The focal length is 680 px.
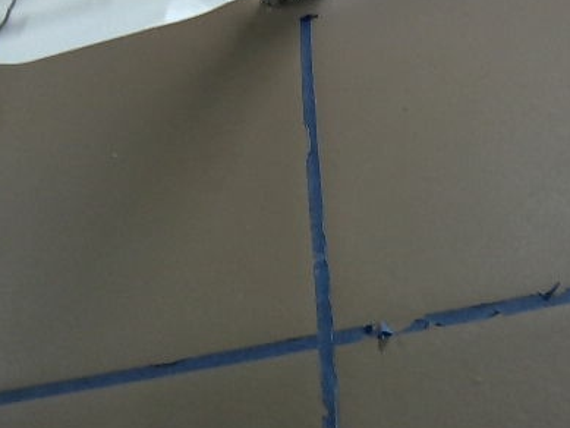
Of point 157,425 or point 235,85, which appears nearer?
point 157,425

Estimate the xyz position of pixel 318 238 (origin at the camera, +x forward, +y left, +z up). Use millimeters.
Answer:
(450, -23, -16)

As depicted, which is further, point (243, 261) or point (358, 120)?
point (358, 120)

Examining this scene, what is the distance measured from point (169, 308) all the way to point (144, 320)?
0.70 inches

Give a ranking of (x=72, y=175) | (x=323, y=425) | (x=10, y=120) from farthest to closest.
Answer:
(x=10, y=120), (x=72, y=175), (x=323, y=425)

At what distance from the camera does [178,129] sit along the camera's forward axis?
1.881ft

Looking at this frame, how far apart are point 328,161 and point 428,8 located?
189 millimetres

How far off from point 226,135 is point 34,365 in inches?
8.77

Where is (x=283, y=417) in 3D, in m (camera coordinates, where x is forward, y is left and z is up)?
(0.374, 0.001, -0.112)

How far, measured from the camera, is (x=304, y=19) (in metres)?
0.627

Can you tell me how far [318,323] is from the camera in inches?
15.98

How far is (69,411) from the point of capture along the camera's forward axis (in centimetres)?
41.9

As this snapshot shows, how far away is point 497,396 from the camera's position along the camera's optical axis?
0.344 metres

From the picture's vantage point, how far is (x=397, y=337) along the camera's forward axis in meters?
0.384

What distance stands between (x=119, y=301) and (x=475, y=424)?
24.9 centimetres

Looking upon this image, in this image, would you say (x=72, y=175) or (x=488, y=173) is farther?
(x=72, y=175)

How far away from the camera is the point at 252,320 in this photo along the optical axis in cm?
42.2

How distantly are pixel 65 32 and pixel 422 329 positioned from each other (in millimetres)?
778

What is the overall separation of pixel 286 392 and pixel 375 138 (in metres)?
0.204

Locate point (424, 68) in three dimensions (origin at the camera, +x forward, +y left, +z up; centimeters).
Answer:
(53.2, -11.0, 11.6)

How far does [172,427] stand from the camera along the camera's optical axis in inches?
15.39

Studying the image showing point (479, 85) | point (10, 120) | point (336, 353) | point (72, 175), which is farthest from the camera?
point (10, 120)

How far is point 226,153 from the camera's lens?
0.535m
